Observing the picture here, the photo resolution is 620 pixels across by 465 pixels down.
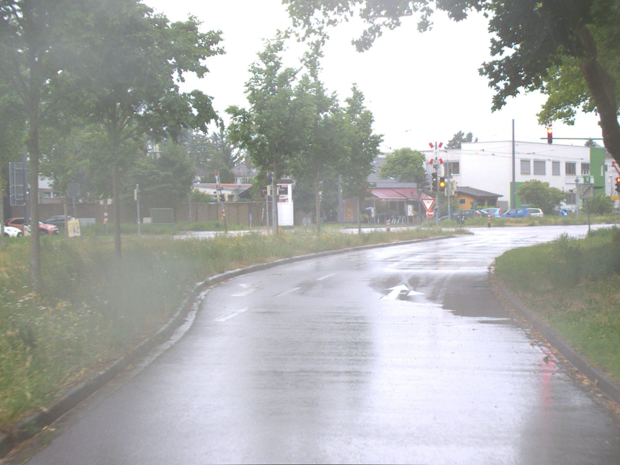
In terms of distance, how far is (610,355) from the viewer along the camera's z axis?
12.7 metres

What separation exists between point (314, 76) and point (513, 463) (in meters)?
41.9

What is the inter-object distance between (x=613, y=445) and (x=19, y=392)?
407 centimetres

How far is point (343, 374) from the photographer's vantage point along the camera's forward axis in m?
12.6

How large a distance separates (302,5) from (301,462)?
75.4ft

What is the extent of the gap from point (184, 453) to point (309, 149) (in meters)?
35.8

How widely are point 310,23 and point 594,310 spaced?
42.6ft

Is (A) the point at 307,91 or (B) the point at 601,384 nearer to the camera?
(B) the point at 601,384

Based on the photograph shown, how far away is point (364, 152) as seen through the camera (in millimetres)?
56476

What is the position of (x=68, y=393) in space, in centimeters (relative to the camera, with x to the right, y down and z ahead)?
(-171, 113, 935)

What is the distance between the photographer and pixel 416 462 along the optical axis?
8.19 m

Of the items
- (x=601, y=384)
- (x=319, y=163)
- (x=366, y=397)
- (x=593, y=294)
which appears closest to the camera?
(x=366, y=397)

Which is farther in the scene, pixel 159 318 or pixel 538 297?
pixel 538 297

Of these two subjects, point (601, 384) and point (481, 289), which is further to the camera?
point (481, 289)

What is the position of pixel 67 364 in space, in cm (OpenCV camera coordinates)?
(-187, 101, 1022)

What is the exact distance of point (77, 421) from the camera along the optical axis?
9526 mm

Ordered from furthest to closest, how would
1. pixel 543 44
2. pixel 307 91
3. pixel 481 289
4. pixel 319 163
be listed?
pixel 319 163, pixel 307 91, pixel 481 289, pixel 543 44

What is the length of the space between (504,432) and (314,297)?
47.1 feet

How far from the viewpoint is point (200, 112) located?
2317cm

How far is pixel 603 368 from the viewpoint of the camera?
12.2 metres

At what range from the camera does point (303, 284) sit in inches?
1068

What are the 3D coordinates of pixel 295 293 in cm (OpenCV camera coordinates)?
(-26, 112, 2456)

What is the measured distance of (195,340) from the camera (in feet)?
50.9
